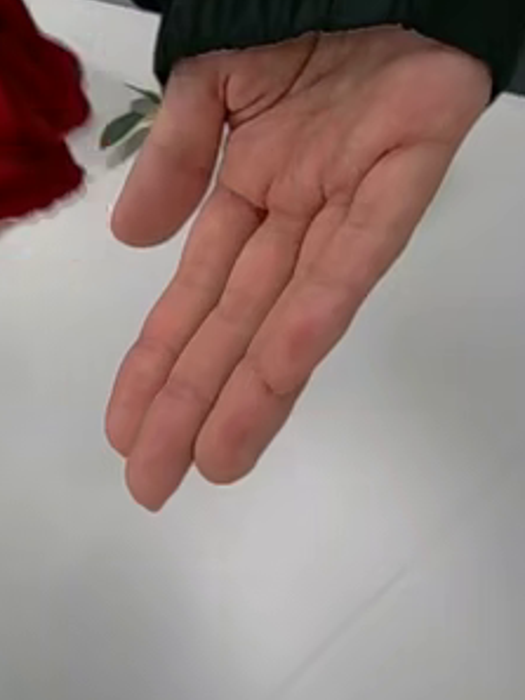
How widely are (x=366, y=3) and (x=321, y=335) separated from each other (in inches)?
3.37

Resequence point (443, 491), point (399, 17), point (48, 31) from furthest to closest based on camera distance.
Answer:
point (48, 31)
point (443, 491)
point (399, 17)

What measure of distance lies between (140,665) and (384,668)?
9.8 cm

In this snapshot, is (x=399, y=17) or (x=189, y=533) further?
(x=189, y=533)

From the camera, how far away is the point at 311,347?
23.5cm

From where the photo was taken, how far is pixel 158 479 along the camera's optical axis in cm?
26.0

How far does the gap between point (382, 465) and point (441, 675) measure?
0.090 m

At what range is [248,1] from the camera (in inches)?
9.82

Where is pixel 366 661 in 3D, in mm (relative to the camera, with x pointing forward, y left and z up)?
(337, -35, -107)

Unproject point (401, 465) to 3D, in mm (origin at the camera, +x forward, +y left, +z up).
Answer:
(386, -55, -46)

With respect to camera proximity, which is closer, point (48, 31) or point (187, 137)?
point (187, 137)

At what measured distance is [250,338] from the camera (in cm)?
25.2

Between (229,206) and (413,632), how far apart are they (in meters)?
0.167

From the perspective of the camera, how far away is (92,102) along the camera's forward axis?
0.742 meters

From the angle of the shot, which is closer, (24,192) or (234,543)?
(24,192)

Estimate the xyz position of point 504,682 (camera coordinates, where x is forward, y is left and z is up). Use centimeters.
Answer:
(31.5, -7.7, -10.5)

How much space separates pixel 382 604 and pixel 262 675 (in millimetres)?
50

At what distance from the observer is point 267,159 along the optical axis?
0.256m

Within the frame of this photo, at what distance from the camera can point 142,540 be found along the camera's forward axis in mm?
411

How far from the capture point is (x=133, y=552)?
1.341 ft

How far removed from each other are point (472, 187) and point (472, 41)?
0.254m

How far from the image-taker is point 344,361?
435 millimetres

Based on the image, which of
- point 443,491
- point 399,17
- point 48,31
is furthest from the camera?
point 48,31
